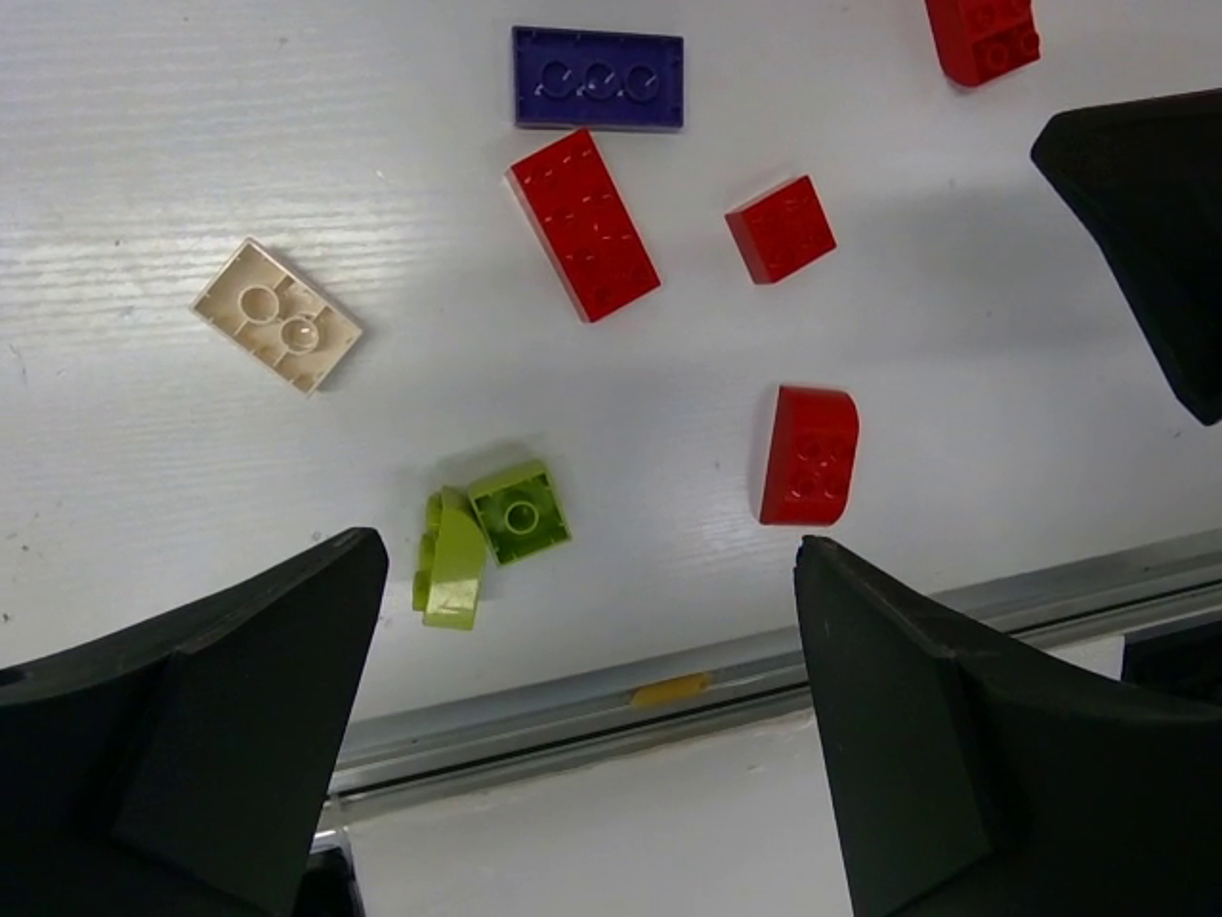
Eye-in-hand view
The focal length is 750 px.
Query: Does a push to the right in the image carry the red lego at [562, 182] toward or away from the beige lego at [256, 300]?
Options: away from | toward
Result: away from
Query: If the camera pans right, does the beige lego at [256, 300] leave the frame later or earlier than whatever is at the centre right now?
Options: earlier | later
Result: earlier
